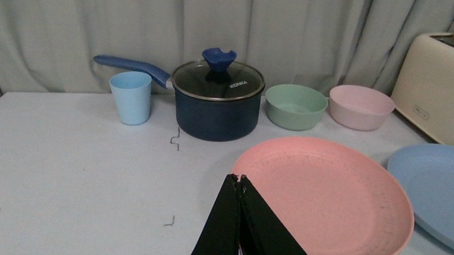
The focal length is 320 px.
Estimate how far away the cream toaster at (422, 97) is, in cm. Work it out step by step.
Real size ≈ 18.3 cm
Edge pixels: (422, 35), (422, 131)
Apparent size = 131 − 35 = 96 px
Distance = focal length × real size ÷ apparent size = 320 × 18.3 ÷ 96 = 61.0 cm
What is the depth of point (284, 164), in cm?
49.0
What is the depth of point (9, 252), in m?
0.366
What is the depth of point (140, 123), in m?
0.601
